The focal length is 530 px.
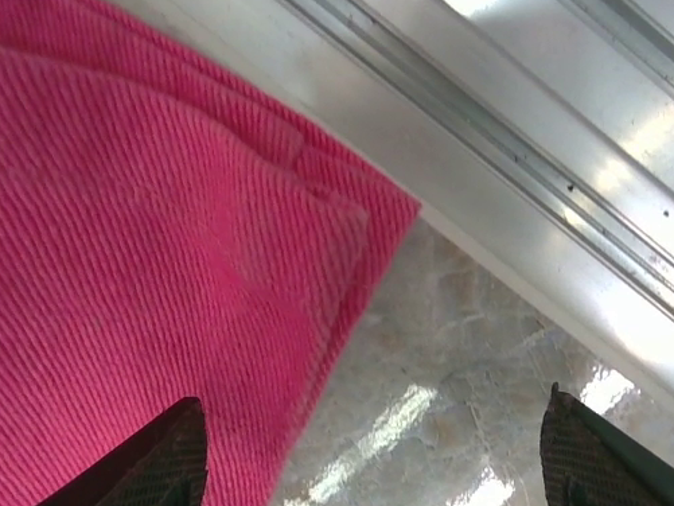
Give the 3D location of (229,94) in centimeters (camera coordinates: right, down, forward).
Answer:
(-2.0, -2.9, 9.6)

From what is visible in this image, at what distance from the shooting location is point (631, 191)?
0.093m

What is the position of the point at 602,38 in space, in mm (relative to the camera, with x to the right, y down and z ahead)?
(47, -38, 89)

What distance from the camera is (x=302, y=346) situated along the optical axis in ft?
0.343

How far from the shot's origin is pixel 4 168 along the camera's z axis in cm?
9.7

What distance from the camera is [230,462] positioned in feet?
0.376

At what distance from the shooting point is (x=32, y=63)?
0.094 metres

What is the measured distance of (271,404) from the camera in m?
0.110

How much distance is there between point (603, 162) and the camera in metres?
0.093

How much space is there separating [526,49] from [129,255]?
0.083m

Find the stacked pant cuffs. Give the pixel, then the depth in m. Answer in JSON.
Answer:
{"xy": [129, 217], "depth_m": 0.102}

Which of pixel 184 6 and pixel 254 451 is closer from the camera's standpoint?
pixel 184 6

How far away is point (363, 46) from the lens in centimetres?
9.1

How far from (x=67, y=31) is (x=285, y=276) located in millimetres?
60

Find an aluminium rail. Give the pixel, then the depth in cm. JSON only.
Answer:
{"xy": [536, 109], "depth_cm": 9.2}

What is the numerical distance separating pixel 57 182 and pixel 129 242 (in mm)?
17

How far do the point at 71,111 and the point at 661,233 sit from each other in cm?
11.0

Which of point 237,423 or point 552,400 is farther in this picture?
point 237,423
